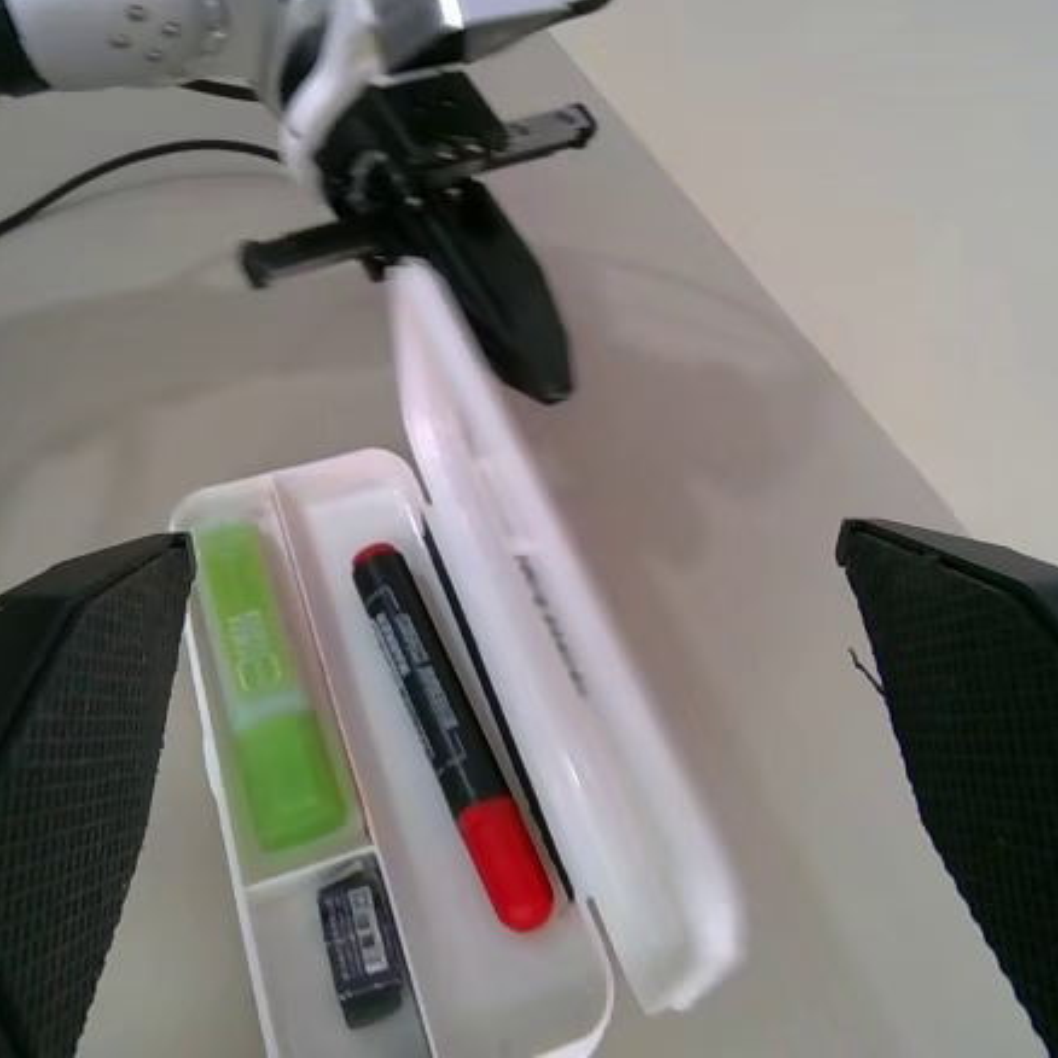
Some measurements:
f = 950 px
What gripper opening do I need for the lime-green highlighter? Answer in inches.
0.9 inches
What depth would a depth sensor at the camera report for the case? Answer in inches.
9.8 inches
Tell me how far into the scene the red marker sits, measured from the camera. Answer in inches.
9.8 inches
